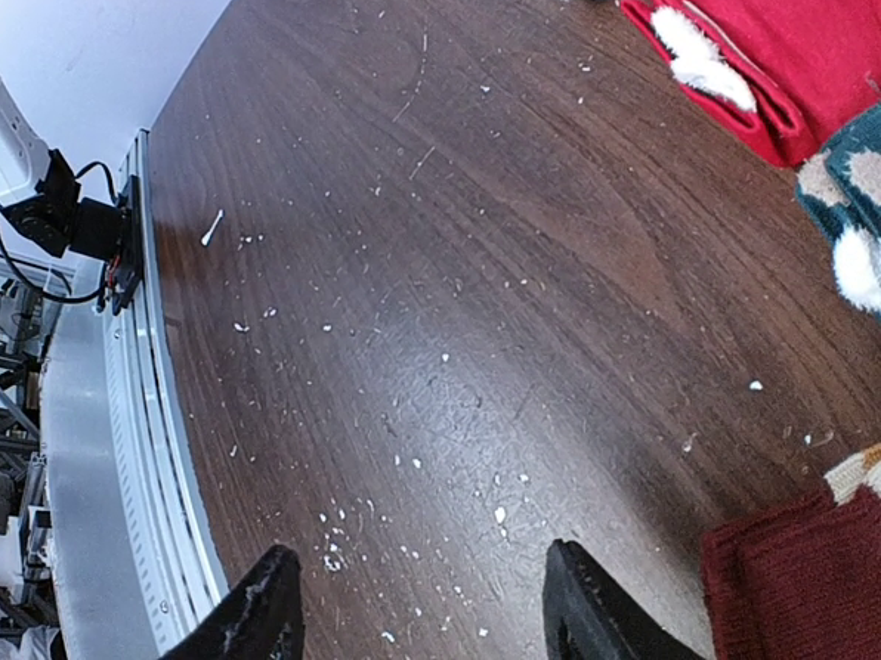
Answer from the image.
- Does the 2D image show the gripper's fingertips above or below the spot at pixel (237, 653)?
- Above.
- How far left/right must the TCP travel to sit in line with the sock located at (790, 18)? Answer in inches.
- 4.7 in right.
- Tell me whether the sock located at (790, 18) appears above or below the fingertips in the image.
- Above.
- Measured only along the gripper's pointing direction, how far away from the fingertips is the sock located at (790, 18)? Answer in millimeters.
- 75 mm.
